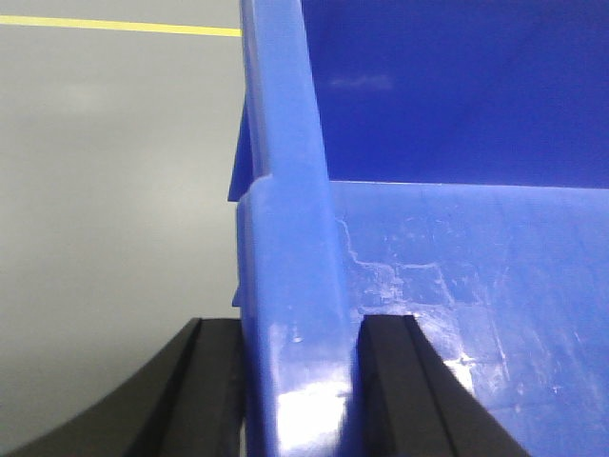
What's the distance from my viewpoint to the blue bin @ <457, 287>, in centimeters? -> About 31.2 cm.
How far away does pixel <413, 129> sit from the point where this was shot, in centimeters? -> About 27.5 cm.
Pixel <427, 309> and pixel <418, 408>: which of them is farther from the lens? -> Pixel <427, 309>.
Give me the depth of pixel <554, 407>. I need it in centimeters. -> About 29.0 cm.
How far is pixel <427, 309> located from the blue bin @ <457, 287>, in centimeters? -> About 3.5 cm.
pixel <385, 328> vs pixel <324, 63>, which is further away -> Pixel <324, 63>.
